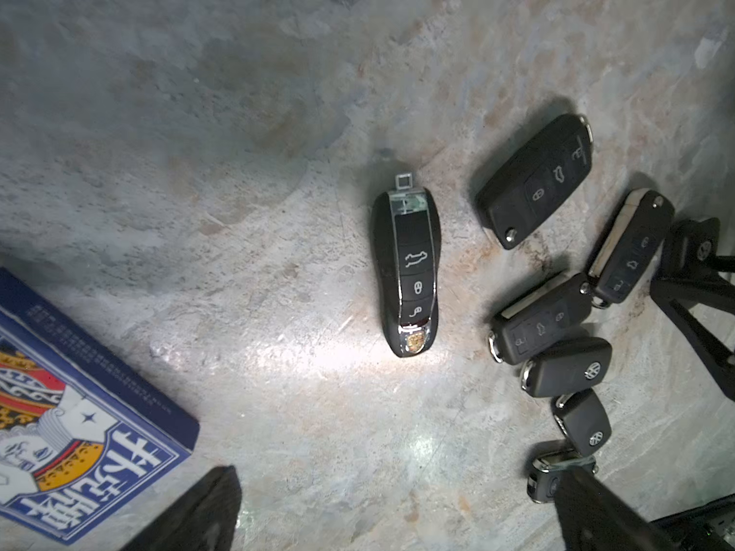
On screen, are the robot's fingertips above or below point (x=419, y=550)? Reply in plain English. In the image, the robot's fingertips are above point (x=419, y=550).
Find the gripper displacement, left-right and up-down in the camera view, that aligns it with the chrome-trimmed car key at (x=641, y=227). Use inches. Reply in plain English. The move is 5.5in right and 1.4in up.
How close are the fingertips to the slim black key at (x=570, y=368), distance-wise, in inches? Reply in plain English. I estimate 6.2in.
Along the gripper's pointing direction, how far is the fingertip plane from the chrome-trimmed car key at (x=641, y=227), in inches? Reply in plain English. Still 4.7in.
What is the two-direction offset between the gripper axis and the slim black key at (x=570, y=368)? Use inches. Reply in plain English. Go 4.4in right and 1.7in down.
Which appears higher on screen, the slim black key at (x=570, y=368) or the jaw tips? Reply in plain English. In the shot, the slim black key at (x=570, y=368) appears higher than the jaw tips.
